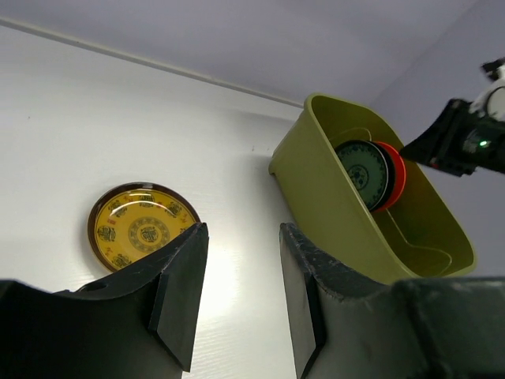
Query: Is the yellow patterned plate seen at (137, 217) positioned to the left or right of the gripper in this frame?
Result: Left
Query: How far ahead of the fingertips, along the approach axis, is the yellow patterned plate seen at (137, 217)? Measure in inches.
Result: Approximately 6.0 in
